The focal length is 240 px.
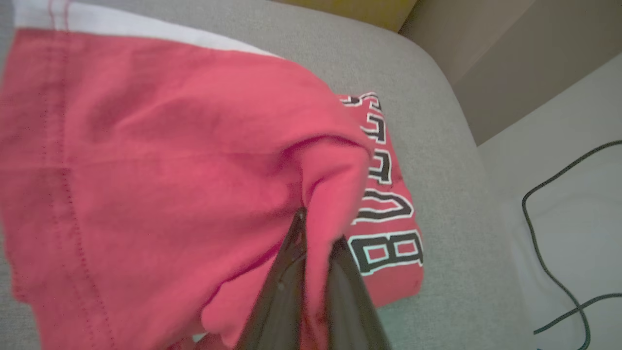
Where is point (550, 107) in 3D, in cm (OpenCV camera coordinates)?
(45.0, -16.5, 43.1)

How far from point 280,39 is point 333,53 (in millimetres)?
61

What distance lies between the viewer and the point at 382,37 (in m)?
0.34

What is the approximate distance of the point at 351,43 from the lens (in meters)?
0.30

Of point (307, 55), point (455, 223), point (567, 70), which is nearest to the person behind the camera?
point (455, 223)

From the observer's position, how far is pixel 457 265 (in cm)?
19.6

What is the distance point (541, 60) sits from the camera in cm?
33.7

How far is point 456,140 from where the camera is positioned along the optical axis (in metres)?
0.27

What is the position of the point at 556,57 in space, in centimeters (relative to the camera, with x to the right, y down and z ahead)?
(36.2, -20.4, 33.2)

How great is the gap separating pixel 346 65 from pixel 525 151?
0.45 metres

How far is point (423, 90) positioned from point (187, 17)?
0.28m

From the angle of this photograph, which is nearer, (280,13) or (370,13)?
(280,13)

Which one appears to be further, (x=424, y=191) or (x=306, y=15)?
(x=306, y=15)

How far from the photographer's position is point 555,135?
42.4cm

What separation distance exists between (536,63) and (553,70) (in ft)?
0.16

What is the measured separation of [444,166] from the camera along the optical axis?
24.8cm

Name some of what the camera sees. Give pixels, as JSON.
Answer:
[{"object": "dark cable", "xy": [538, 252]}]

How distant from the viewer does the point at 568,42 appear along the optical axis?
0.31 m
